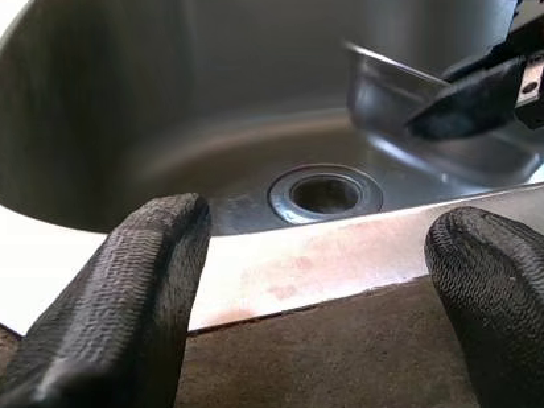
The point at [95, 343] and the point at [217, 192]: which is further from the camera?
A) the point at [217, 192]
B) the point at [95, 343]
A)
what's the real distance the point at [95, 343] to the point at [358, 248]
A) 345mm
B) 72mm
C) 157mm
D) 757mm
B)
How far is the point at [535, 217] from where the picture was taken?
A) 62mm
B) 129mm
B)
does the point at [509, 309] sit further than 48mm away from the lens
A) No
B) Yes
B)
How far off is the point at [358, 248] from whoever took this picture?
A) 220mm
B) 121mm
B)
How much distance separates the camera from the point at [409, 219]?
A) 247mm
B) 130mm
B)
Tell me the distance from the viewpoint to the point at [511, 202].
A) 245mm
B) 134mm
B)
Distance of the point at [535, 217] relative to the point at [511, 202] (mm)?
7mm
